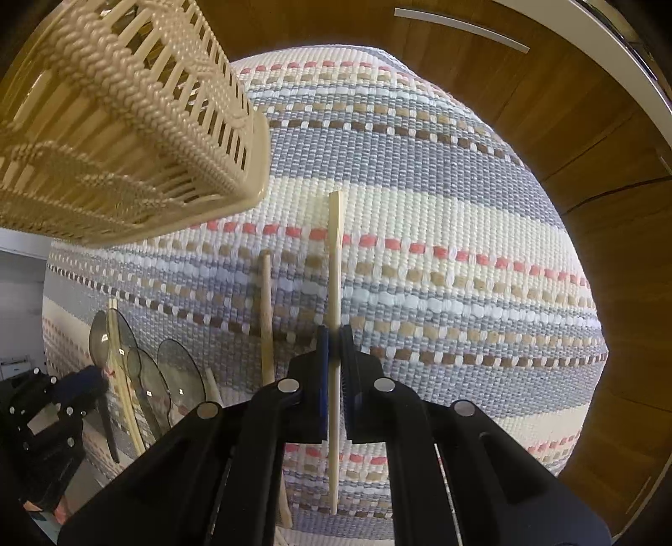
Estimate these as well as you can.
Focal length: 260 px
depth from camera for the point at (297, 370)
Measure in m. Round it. It's roughly 0.09 meters from the lens.
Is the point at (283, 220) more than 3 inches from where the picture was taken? Yes
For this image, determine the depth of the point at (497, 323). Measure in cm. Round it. That's 12 centimeters.
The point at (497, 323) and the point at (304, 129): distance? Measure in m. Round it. Just about 0.16 meters.
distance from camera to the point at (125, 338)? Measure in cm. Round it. It's roughly 14 centimeters from the lens.
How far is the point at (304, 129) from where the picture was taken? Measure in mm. 140 millimeters or so.
